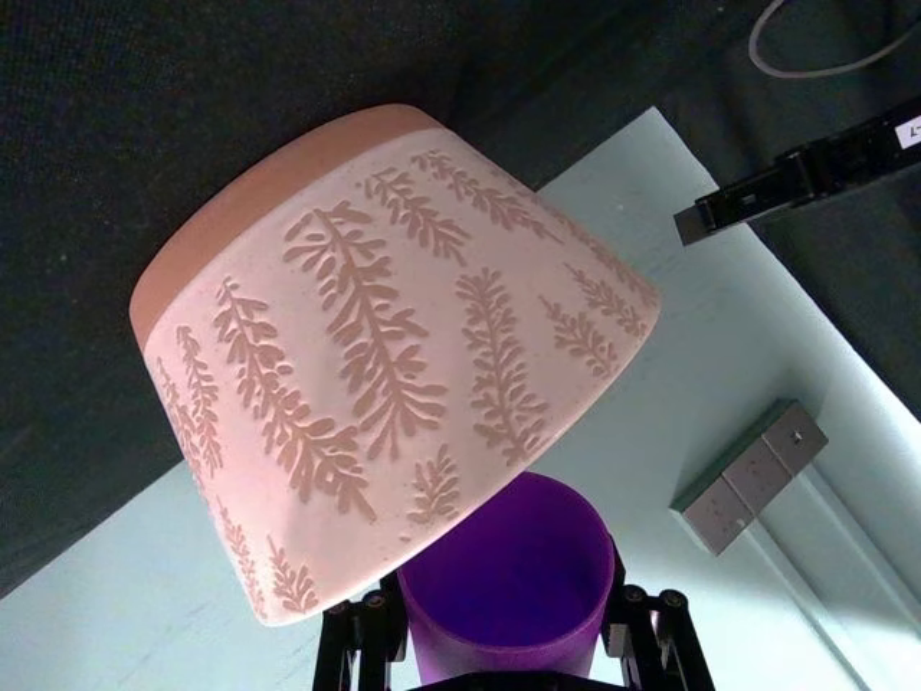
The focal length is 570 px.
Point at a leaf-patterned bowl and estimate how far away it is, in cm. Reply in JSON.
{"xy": [371, 330], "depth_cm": 10.0}
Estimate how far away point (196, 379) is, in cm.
11.1
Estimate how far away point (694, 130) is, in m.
0.805
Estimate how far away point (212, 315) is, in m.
0.107
